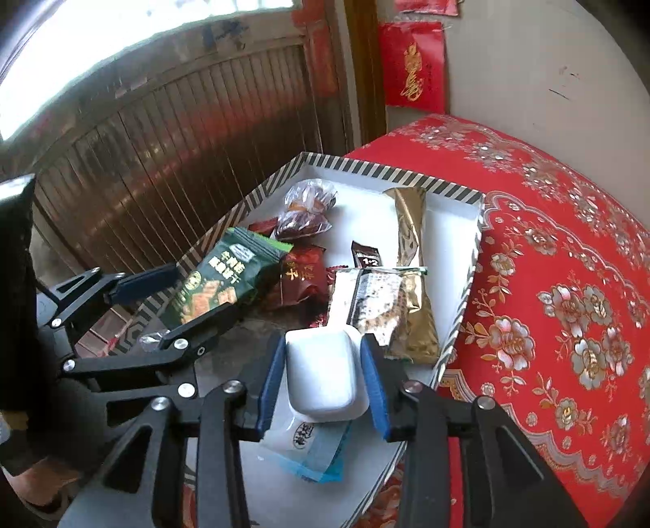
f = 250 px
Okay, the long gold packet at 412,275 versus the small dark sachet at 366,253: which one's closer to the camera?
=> long gold packet
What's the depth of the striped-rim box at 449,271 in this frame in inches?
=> 7.7
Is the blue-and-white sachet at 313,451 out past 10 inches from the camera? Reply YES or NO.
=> NO
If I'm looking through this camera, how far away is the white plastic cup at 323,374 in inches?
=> 4.0
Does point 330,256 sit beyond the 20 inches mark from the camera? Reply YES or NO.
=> NO
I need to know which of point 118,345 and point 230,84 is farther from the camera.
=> point 230,84
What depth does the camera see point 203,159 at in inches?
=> 15.6
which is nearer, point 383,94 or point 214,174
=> point 214,174
